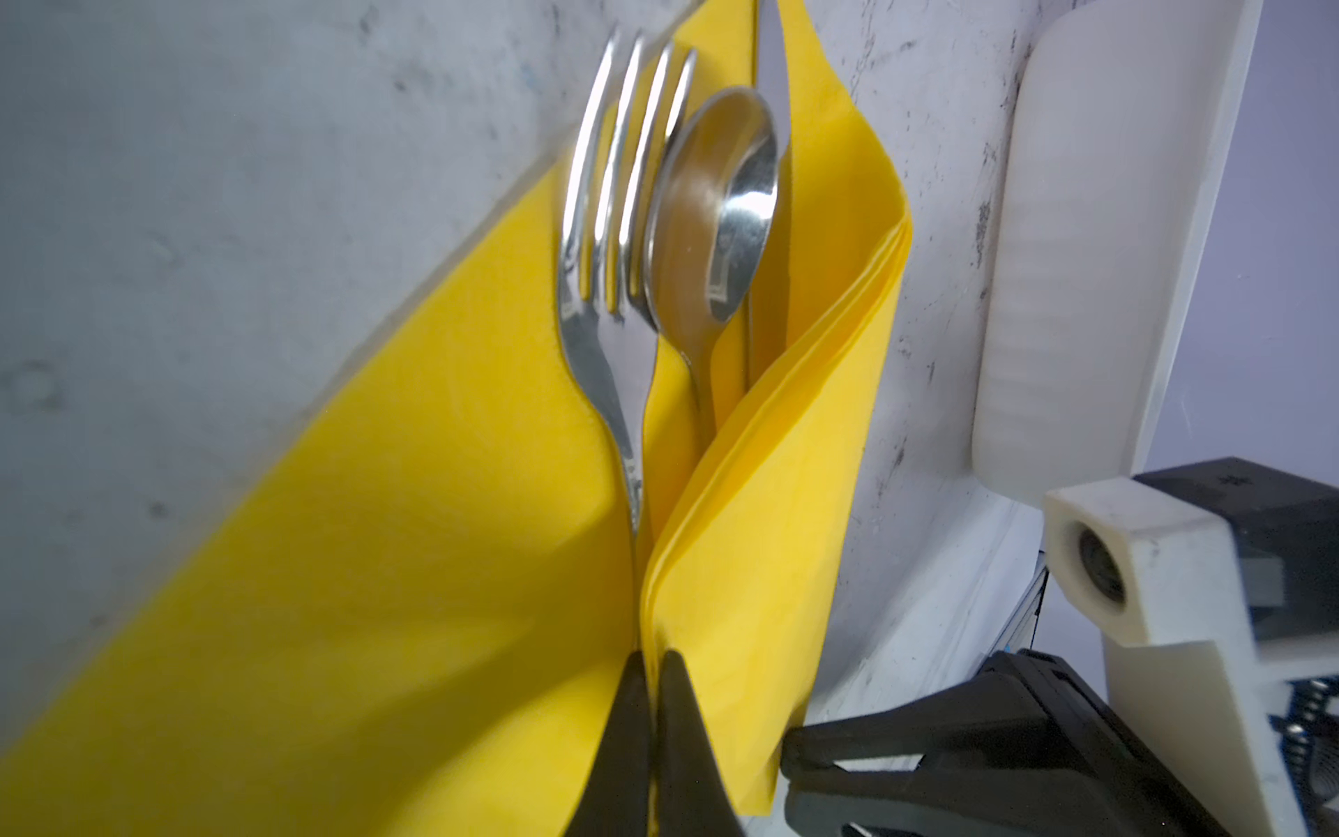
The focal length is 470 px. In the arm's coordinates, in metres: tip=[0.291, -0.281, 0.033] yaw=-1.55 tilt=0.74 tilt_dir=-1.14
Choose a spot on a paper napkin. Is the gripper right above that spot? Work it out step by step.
Paper napkin: pixel (434, 580)
Going straight down, the gripper lands at: (607, 644)
Gap right in the picture ≈ -0.034 m
Gap up in the picture ≈ 0.028 m
Picture right, in the arm's axes = (cos(yaw), sin(yaw)) = (cos(-1.55), sin(-1.55)) = (0.021, -1.000)
Picture up, in the arm's axes = (-sin(yaw), cos(yaw)) = (1.000, 0.021)
Move = gap right · picture right + gap up · picture up = -0.034 · (0.021, -1.000) + 0.028 · (1.000, 0.021) = (0.027, 0.035) m
Target = tip + move = (0.291, -0.281) + (0.027, 0.035) = (0.318, -0.246) m
Distance to move = √(0.027² + 0.035²) = 0.044 m
Lined up (within 0.02 m)? 0.044 ≥ 0.02, so no
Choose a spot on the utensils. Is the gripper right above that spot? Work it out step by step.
Utensils: pixel (629, 305)
Going straight down, the gripper lands at: (607, 644)
Gap right in the picture ≈ 0.003 m
Gap up in the picture ≈ 0.069 m
Picture right, in the arm's axes = (cos(yaw), sin(yaw)) = (cos(-1.55), sin(-1.55)) = (0.021, -1.000)
Picture up, in the arm's axes = (-sin(yaw), cos(yaw)) = (1.000, 0.021)
Move = gap right · picture right + gap up · picture up = 0.003 · (0.021, -1.000) + 0.069 · (1.000, 0.021) = (0.069, -0.002) m
Target = tip + move = (0.291, -0.281) + (0.069, -0.002) = (0.360, -0.283) m
Distance to move = √(0.069² + (-0.002)²) = 0.069 m
Lined up (within 0.02 m)? 0.069 ≥ 0.02, so no
